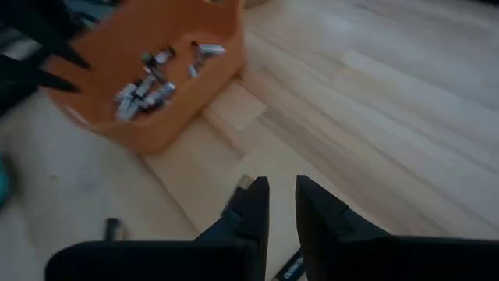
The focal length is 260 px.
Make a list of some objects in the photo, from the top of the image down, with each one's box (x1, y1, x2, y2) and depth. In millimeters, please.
- orange plastic bin: [48, 0, 244, 153]; 302 mm
- silver battery: [198, 44, 225, 55]; 325 mm
- silver battery: [155, 49, 173, 65]; 339 mm
- silver battery: [144, 66, 165, 83]; 300 mm
- silver battery: [136, 74, 156, 98]; 322 mm
- silver battery: [142, 82, 175, 108]; 302 mm
- silver battery: [115, 83, 137, 102]; 323 mm
- silver battery: [115, 96, 139, 122]; 308 mm
- teal object: [0, 159, 10, 205]; 285 mm

